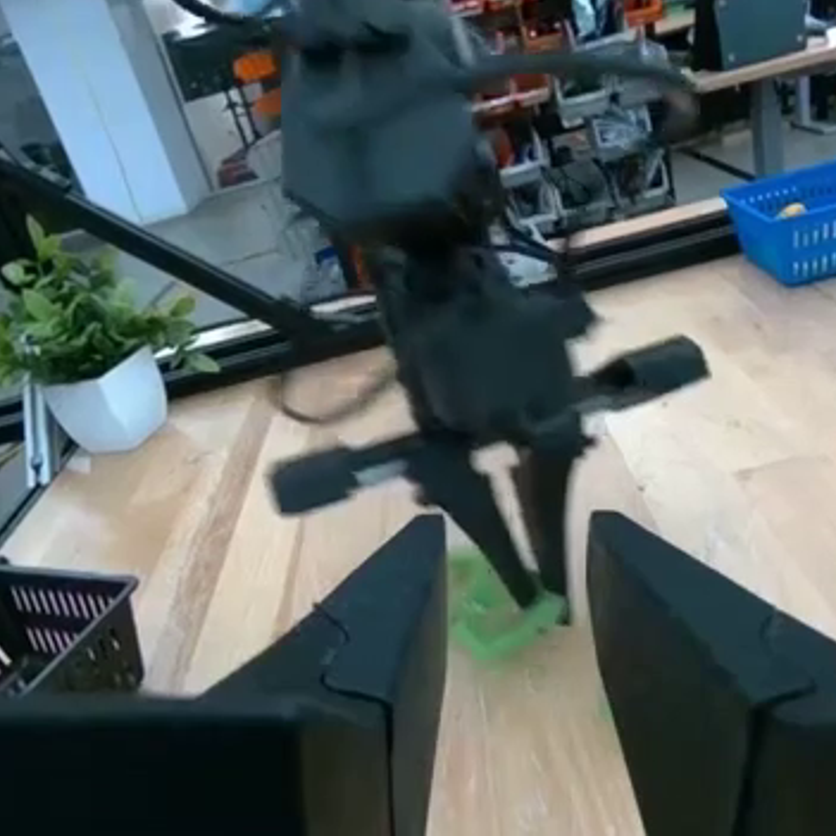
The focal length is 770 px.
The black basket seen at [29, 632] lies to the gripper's left.
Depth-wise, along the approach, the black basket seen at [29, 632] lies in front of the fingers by 9 inches.
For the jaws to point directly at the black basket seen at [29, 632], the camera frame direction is down.
